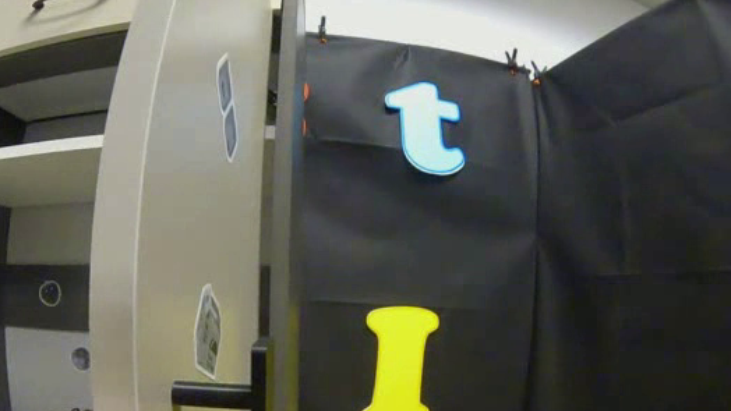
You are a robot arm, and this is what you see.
The point at (627, 385) is at a depth of 64.5cm.
The black cloth wall at pixel (670, 301) has a depth from the camera of 62.0cm.
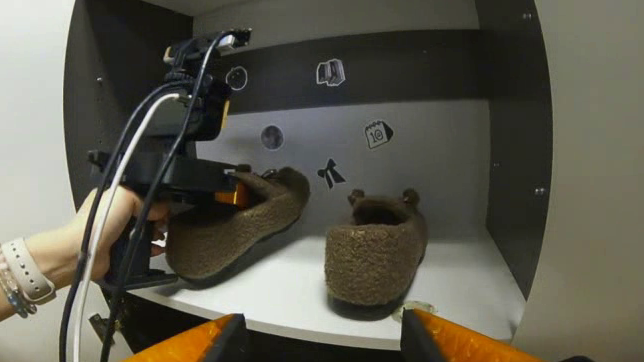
The shelf at pixel (288, 287) is at a depth of 30.5cm.
The resting slipper at pixel (375, 259) has a depth from the camera of 22.7cm.
